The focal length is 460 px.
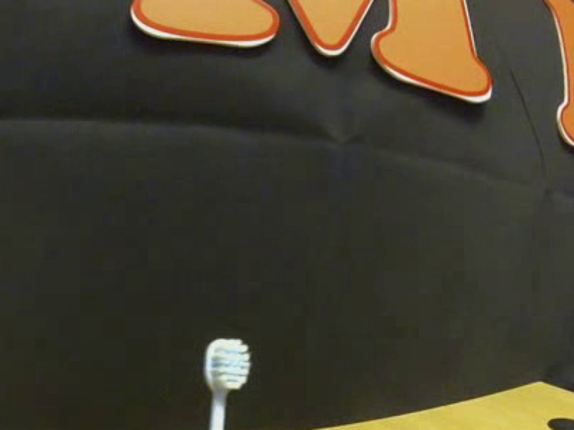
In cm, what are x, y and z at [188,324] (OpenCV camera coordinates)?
(-8.4, 10.8, 37.3)

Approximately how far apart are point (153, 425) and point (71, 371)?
0.104m

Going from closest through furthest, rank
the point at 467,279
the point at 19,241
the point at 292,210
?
the point at 19,241 < the point at 292,210 < the point at 467,279

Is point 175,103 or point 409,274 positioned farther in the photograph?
point 409,274

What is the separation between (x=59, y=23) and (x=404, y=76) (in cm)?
32.1

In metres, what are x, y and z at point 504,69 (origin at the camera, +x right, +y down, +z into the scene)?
(0.301, -0.228, 0.530)

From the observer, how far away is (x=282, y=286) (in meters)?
0.407

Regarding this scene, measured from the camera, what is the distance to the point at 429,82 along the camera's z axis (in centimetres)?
45.0

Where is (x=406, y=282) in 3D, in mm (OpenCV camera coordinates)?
(132, 77, 472)

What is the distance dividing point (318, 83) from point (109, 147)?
197 millimetres

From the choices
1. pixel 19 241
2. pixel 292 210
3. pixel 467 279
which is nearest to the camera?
pixel 19 241

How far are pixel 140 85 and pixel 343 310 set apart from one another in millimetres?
301

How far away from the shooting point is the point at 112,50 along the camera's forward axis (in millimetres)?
325

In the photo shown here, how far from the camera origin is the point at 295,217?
15.94 inches

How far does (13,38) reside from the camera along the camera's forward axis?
0.954 ft

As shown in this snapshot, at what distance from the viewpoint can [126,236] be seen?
1.127ft

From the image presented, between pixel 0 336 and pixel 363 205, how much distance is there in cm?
35.6

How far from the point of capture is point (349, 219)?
430 mm

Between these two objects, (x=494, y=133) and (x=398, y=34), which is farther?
(x=494, y=133)

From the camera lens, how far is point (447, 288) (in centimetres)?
50.4

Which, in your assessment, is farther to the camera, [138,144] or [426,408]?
[426,408]

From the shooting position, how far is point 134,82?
0.335 meters

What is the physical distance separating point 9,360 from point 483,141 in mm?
569
